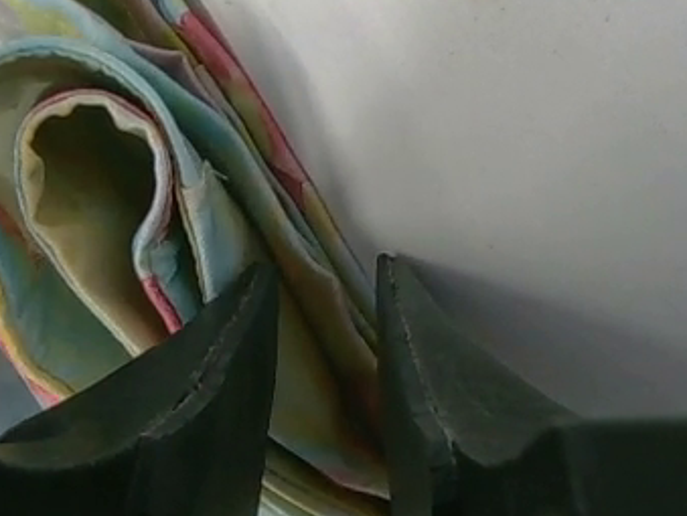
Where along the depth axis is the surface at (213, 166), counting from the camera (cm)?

13.8 cm.

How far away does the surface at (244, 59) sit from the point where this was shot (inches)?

5.8 in.

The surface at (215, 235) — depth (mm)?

133 mm.

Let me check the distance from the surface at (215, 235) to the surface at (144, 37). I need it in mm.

45 mm.

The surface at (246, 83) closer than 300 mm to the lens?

Yes.

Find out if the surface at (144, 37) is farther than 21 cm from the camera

No.

